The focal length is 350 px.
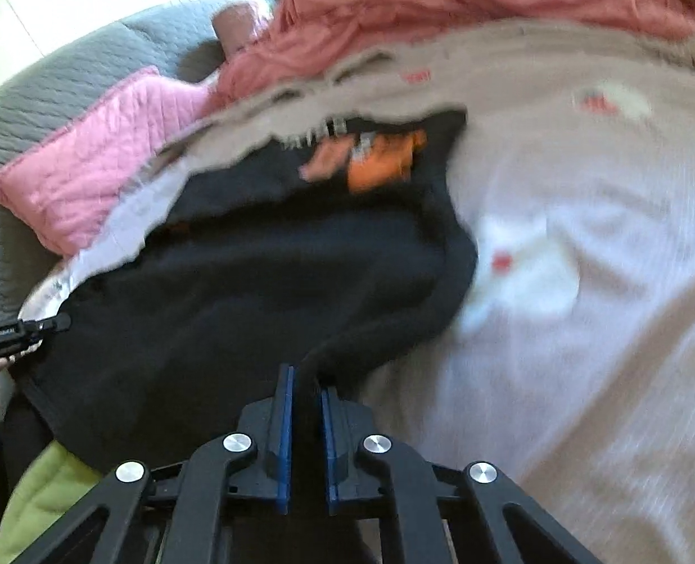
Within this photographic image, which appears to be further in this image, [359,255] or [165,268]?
[165,268]

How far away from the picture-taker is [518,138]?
272 mm

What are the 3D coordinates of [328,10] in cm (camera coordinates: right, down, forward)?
(-2.0, -61.2, 60.2)

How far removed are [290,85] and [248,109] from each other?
110mm

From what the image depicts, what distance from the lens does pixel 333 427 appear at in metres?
0.084

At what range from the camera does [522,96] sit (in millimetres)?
325

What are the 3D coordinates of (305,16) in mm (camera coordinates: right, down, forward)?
(-78, -635, 638)

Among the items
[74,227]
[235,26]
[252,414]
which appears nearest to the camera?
[252,414]

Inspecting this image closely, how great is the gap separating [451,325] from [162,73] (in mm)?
1324

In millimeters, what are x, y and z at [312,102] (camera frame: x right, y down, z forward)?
(-56, -334, 578)

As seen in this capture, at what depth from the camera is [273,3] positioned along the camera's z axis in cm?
142.4

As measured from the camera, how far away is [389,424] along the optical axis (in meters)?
0.147

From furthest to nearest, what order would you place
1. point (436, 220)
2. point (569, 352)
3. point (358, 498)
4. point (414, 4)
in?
point (414, 4) → point (436, 220) → point (569, 352) → point (358, 498)

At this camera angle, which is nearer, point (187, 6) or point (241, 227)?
point (241, 227)

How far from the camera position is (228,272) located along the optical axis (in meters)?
0.235

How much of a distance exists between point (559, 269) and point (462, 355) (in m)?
0.070

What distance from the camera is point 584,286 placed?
14.5 cm

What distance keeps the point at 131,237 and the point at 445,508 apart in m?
0.599

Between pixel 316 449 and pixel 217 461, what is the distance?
44 mm

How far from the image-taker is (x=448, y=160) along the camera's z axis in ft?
0.965

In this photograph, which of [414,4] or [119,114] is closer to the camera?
[414,4]

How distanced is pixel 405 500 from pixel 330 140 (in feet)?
1.272

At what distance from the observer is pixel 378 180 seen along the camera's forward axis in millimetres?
267
